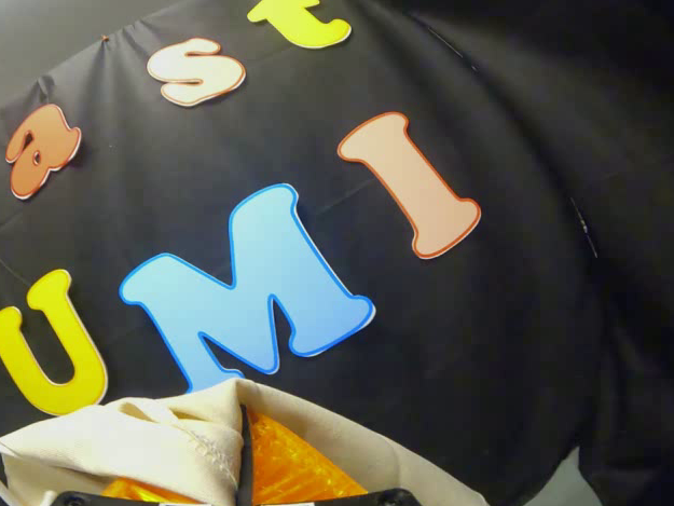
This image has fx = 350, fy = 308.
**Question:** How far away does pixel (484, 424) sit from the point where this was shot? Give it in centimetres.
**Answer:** about 59.5 centimetres

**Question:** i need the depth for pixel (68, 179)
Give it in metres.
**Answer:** about 0.495 metres

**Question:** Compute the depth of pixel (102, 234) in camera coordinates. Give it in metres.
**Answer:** about 0.491 metres

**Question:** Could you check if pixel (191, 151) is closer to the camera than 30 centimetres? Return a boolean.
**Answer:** false

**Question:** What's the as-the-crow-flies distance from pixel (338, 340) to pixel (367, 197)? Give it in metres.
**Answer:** about 0.266 metres

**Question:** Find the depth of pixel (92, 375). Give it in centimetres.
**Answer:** about 45.0 centimetres

